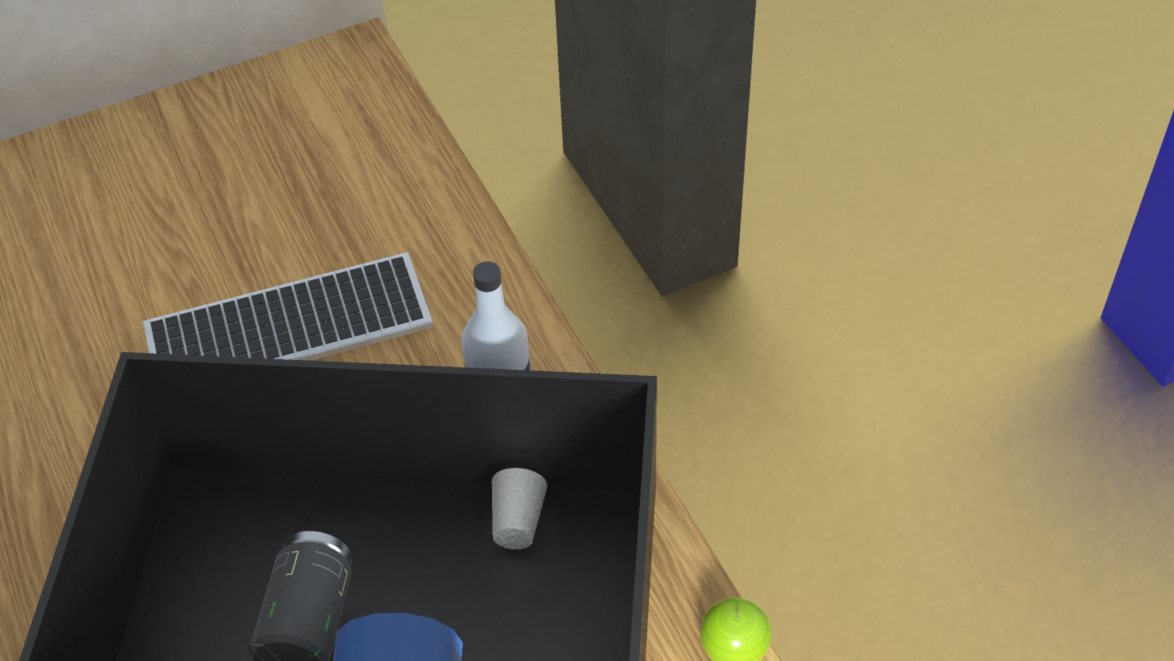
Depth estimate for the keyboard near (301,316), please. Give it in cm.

Close to 207 cm.

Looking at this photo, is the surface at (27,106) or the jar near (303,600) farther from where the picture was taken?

That would be the surface at (27,106).

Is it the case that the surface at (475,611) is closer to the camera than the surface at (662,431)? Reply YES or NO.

YES.

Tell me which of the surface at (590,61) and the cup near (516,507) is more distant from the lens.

Probably the surface at (590,61).

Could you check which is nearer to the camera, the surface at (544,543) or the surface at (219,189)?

Looks like the surface at (544,543).

